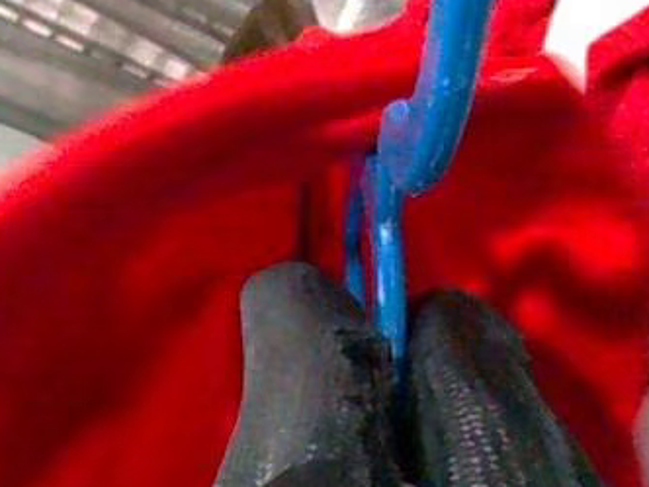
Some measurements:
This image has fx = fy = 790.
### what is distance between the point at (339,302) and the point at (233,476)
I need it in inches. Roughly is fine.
Roughly 1 inch.

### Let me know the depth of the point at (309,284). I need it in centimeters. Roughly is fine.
Roughly 8 centimeters from the viewpoint.

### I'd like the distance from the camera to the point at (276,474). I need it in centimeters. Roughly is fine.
I'd estimate 6 centimeters.

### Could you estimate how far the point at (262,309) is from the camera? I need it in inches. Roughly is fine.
Its depth is about 3 inches.

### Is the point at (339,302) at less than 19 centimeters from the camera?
Yes

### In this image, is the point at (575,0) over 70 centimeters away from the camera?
No

